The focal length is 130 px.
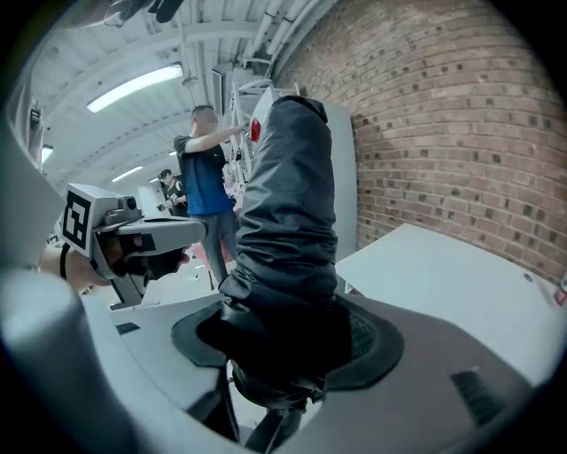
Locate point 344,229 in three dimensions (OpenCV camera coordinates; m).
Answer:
(0.438, 0.018, 0.913)

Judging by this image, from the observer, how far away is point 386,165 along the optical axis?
0.656m

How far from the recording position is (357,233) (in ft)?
3.455

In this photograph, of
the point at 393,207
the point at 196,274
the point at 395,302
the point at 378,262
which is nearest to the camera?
the point at 395,302

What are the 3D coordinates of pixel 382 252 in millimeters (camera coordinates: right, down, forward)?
(419, 109, 487)

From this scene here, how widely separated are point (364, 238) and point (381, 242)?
1.599ft

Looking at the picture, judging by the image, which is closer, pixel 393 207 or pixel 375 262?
pixel 375 262

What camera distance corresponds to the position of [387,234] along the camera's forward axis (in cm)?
59.2

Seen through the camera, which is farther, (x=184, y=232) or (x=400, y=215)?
(x=400, y=215)

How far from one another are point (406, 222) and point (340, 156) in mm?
571

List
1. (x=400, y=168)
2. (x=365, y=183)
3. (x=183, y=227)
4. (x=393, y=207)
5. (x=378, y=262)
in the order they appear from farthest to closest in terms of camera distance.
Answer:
1. (x=365, y=183)
2. (x=393, y=207)
3. (x=400, y=168)
4. (x=378, y=262)
5. (x=183, y=227)

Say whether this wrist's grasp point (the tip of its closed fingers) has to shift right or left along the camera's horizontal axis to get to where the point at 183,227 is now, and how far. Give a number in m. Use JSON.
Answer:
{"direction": "left", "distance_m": 0.108}

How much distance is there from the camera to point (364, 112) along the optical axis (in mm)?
627

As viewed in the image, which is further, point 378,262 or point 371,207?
point 371,207

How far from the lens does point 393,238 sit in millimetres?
551

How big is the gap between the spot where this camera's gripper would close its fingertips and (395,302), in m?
0.394

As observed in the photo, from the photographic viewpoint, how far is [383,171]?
692 mm

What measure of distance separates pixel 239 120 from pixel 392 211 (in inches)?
51.50

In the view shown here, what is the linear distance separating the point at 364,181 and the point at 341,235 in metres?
0.427

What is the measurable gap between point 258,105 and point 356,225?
3.443 feet

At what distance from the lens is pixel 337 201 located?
2.662 ft

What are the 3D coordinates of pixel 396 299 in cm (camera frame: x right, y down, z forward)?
(32.2, 20.7, 28.5)

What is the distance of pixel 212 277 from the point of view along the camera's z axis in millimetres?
1583

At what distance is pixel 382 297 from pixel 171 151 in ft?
16.860

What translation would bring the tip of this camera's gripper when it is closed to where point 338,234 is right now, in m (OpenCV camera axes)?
(0.400, 0.003, 0.798)

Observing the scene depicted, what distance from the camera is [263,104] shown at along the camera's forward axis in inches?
21.34

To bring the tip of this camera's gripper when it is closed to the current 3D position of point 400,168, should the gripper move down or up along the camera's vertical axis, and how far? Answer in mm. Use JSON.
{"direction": "up", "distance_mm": 389}
